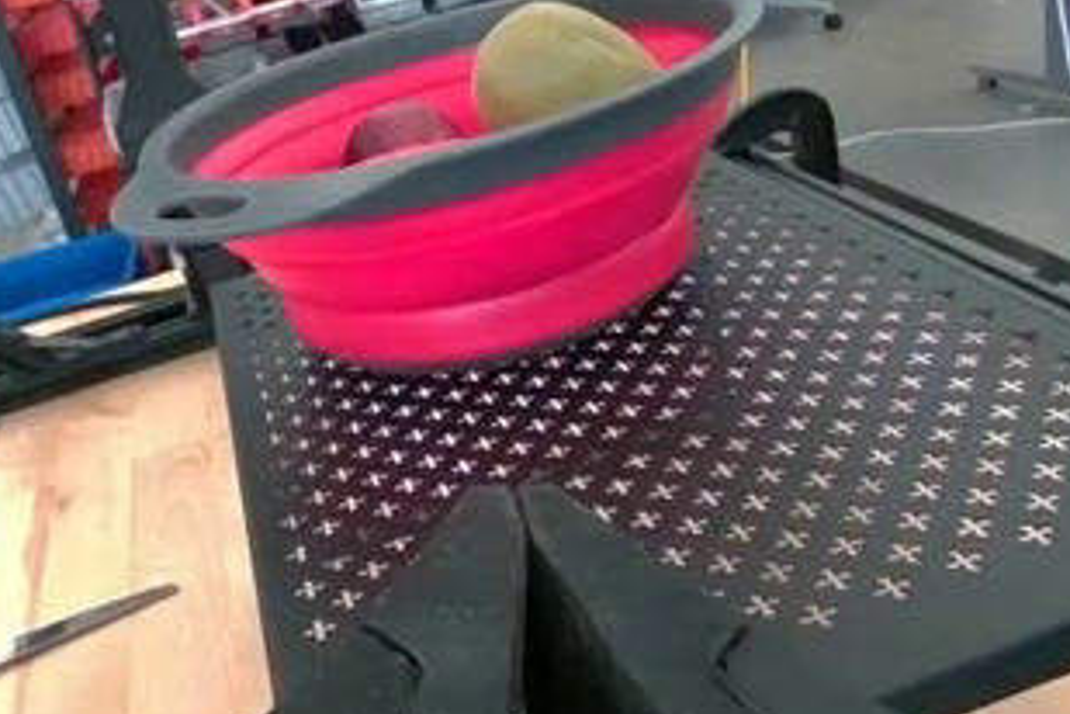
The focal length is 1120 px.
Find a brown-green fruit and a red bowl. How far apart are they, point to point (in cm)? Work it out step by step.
Brown-green fruit: pixel (559, 60), depth ≈ 32.0 cm
Red bowl: pixel (444, 258), depth ≈ 29.9 cm
Gap in the image plane ≈ 6.7 cm
Depth gap = 32.0 - 29.9 = 2.1 cm
Straight-line distance = √(gap in the image plane² + depth gap²) = √(6.7² + 2.1²) = 7.0 cm
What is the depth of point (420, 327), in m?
0.324
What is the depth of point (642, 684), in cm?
6.6
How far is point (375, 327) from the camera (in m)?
0.330
